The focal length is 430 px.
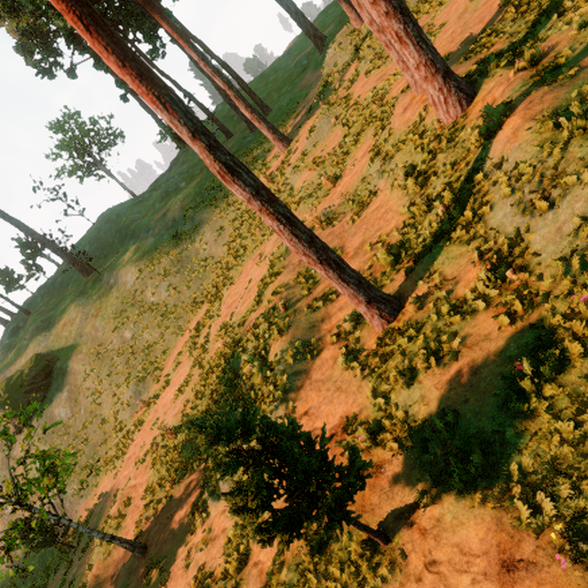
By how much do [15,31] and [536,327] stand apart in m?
61.0

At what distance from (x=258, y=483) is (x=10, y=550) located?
39.8ft

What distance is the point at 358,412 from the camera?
8905 mm

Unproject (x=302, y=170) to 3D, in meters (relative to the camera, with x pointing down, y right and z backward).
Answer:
(-6.52, 0.61, -24.42)

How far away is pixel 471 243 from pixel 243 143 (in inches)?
1348

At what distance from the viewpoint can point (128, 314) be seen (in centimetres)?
3547

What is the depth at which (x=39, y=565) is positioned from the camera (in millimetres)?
28065

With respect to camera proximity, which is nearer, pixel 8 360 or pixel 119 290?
pixel 119 290

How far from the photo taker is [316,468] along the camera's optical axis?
223 inches

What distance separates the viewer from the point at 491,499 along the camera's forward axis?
5200 millimetres

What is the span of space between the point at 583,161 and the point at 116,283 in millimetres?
39180

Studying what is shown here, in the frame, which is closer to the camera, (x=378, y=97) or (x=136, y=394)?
(x=378, y=97)

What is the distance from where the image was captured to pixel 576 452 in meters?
4.74

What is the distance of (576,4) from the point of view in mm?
11151

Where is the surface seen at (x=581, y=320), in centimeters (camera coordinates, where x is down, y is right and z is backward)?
(36, 392, -548)

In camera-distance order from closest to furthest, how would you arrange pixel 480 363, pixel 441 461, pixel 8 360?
pixel 441 461, pixel 480 363, pixel 8 360

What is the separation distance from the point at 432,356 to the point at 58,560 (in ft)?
97.3

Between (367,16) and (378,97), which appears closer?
(367,16)

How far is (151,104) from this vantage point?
8193 mm

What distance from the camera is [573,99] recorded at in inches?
314

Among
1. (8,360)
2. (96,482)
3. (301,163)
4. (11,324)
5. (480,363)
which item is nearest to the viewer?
(480,363)

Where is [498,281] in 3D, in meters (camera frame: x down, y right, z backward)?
(-0.21, 3.58, -7.28)

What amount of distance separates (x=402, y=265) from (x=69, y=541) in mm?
27921
